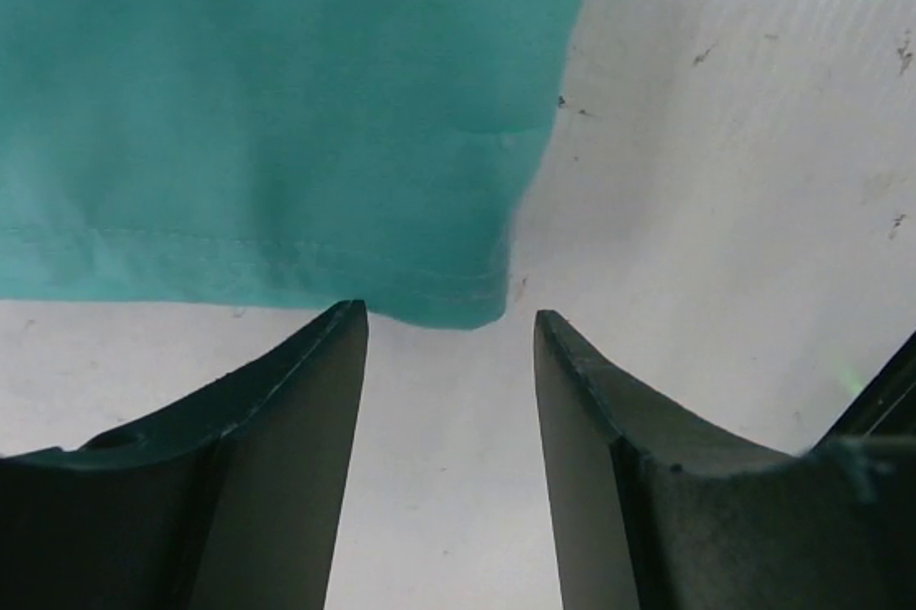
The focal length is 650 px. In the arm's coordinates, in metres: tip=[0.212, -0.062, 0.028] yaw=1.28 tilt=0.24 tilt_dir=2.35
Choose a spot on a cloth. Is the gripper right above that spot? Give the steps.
Cloth: pixel (254, 75)
Going straight down, the gripper lands at: (442, 271)
Offset right in the image ≈ -0.035 m
Offset up in the image ≈ 0.054 m
Image right, in the arm's axes = (cos(yaw), sin(yaw)) = (cos(1.28), sin(1.28)) = (0.287, 0.958)
Image up, in the arm's axes = (-sin(yaw), cos(yaw)) = (-0.958, 0.287)
Move = offset right × image right + offset up × image up = -0.035 × (0.287, 0.958) + 0.054 × (-0.958, 0.287) = (-0.062, -0.018) m
New position = tip + move = (0.212, -0.062) + (-0.062, -0.018) = (0.150, -0.080) m
Distance to move = √((-0.062)² + (-0.018)²) = 0.065 m
Lined up (within 0.02 m)? 0.065 ≥ 0.02, so no
